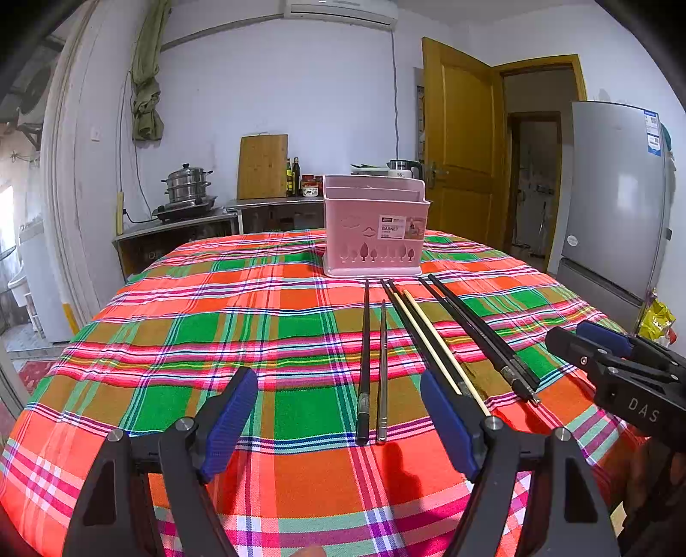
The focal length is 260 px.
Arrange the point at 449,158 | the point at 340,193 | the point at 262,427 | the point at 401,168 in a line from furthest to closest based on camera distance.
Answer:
the point at 449,158
the point at 401,168
the point at 340,193
the point at 262,427

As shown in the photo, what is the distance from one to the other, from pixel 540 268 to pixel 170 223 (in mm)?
3772

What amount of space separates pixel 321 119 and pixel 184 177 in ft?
3.210

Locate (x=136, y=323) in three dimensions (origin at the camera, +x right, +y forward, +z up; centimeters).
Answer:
(-23.9, 24.1, -2.8)

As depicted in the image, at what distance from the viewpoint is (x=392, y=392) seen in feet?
0.581

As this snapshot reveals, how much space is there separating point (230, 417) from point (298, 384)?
0.106 meters

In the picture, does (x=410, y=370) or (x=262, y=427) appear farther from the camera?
(x=410, y=370)

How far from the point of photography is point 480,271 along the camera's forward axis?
40.1 centimetres

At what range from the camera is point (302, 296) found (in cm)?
30.9

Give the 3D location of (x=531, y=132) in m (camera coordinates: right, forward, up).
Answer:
(2.507, 2.217, 2.189)

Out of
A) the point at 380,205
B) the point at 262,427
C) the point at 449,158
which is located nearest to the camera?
the point at 262,427

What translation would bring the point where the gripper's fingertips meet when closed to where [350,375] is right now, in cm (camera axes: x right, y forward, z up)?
(0.8, 6.3, -2.2)

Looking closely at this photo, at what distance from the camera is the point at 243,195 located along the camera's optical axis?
1.550 meters

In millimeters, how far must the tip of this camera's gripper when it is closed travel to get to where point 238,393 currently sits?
56

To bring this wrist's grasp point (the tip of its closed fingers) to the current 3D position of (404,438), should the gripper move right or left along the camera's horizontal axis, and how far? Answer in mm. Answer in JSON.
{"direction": "right", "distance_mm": 39}

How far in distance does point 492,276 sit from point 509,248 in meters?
3.355

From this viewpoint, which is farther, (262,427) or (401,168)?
(401,168)

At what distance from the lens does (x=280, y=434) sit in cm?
14.3

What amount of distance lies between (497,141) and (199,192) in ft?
7.007

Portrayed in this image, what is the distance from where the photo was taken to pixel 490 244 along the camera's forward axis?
1.900m

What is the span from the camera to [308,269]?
38.3 centimetres

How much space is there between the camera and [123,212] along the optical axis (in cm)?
102.4

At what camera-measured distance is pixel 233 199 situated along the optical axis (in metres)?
1.565

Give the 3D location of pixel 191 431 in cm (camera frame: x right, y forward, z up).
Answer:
(-4.5, 6.4, -4.0)

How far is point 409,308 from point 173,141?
6.123ft

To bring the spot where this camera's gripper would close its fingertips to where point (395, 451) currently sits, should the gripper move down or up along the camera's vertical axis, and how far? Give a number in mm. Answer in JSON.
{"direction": "down", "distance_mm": 53}

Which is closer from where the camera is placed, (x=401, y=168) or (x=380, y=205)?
(x=380, y=205)
